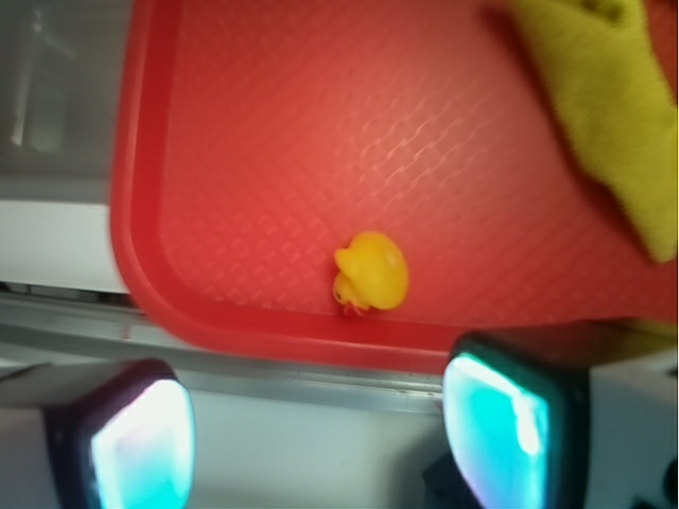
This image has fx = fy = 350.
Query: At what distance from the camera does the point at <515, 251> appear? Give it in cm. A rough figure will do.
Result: Seen from the camera, the point at <515, 251> lies at a depth of 16 cm.
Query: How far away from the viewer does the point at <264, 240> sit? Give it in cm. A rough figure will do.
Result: The camera is separated from the point at <264, 240> by 17 cm.
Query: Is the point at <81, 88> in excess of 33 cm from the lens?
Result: no
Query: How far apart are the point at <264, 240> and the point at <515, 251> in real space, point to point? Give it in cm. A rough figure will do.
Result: The point at <515, 251> lies at a distance from the point at <264, 240> of about 12 cm.
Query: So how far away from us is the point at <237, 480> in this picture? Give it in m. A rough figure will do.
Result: Seen from the camera, the point at <237, 480> lies at a depth of 0.18 m.
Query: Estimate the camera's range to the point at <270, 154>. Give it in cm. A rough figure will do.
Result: The point at <270, 154> is at a depth of 17 cm.
